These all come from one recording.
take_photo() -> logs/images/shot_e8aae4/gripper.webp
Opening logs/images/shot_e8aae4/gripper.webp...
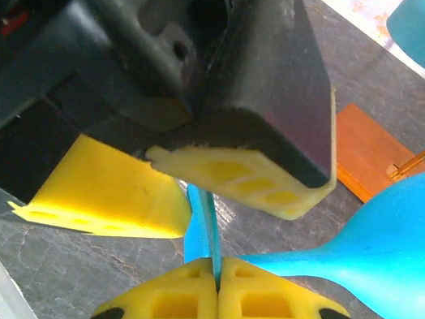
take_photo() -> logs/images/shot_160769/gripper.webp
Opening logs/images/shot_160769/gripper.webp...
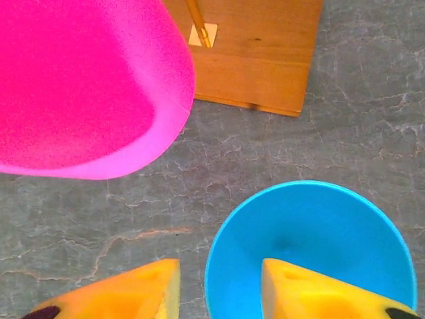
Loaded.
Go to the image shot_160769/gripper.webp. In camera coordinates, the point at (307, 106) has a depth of 303 mm.
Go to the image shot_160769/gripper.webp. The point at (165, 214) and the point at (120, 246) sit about 53 mm from each other.
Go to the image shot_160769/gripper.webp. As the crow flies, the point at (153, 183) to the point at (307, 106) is 167 mm.
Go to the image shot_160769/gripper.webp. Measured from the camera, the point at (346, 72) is 303 mm away.
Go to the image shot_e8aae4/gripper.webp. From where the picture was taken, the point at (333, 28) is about 606 mm away.
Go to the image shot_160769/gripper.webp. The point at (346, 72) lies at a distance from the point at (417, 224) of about 155 mm.
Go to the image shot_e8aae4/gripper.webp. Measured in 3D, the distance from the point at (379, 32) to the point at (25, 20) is 720 mm.
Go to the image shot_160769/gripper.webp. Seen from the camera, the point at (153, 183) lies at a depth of 313 mm.
